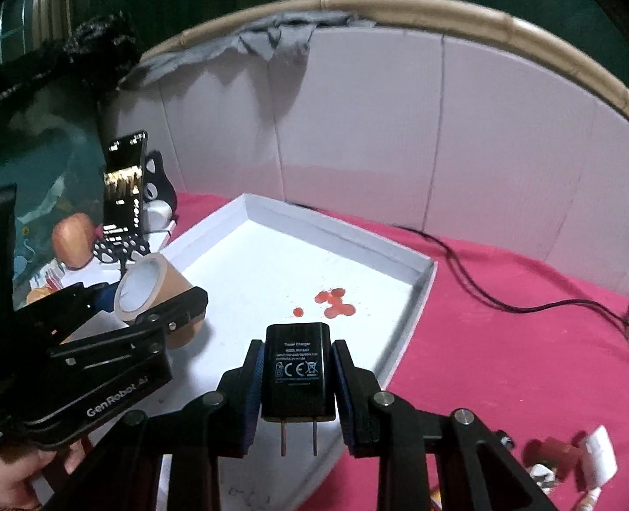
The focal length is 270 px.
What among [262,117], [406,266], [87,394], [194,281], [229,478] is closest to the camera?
[87,394]

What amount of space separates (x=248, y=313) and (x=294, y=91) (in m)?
0.253

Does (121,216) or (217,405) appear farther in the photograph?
(121,216)

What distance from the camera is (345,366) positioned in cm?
9.1

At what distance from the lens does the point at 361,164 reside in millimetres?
312

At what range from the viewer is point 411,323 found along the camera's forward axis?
201mm

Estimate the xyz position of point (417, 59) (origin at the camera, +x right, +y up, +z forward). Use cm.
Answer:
(10.8, 20.2, 20.8)

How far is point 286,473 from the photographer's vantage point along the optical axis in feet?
0.463

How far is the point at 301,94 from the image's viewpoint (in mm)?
276

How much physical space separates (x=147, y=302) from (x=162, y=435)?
0.098 metres

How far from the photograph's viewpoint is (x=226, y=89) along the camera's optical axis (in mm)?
294

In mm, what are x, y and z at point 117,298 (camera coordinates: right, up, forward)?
(-130, -26, 143)

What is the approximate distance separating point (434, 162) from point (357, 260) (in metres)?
0.146

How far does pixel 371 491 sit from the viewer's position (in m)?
0.128

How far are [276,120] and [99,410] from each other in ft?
1.100

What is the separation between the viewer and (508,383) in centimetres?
17.5

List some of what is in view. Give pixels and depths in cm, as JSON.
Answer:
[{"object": "black plastic wall charger", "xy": [299, 371], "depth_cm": 9.8}]

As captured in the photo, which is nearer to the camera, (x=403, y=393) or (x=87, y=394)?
(x=87, y=394)
